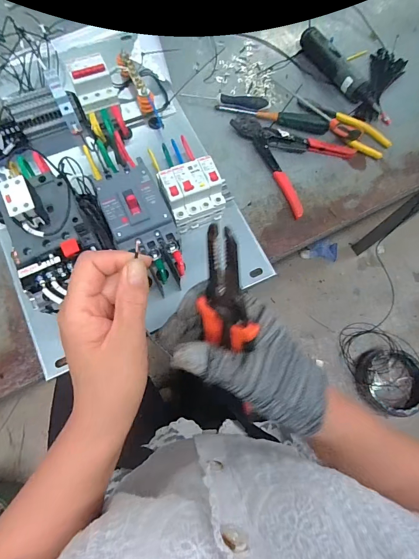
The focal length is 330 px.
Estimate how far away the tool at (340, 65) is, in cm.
57.7
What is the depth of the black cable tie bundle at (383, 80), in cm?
58.4
